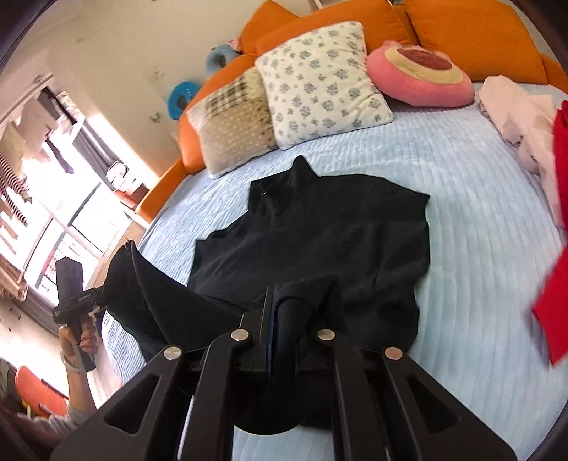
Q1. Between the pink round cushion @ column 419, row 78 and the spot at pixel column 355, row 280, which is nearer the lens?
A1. spot at pixel column 355, row 280

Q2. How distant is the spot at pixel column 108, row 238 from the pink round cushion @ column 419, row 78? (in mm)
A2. 3250

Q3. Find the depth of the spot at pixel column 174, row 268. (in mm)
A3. 616

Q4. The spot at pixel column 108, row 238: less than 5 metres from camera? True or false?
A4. true

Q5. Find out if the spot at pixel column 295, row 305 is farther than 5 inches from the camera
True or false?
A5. false

